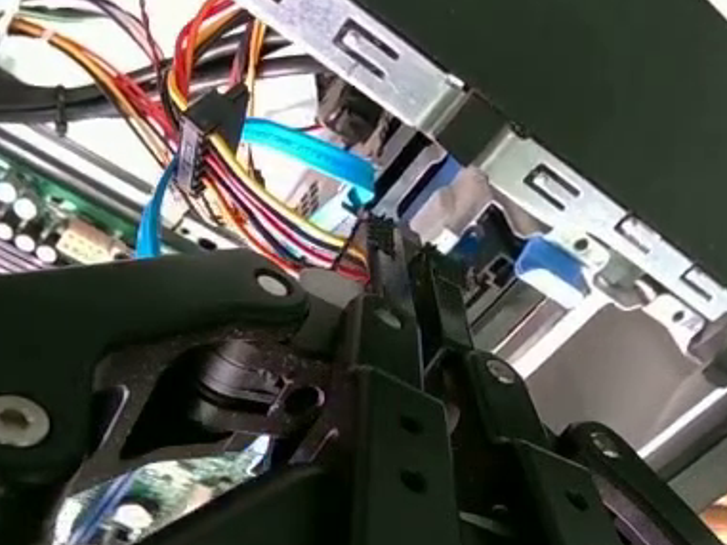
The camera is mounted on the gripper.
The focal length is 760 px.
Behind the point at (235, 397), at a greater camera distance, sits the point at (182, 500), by 30.4 cm.
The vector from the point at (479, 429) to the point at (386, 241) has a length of 5.5 cm.
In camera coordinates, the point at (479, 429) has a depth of 11.0 cm.
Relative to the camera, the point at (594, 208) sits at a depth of 15.7 cm.
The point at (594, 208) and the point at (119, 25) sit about 18.2 cm from each other.
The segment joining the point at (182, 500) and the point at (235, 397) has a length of 33.3 cm.
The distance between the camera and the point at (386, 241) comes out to 15.4 cm.
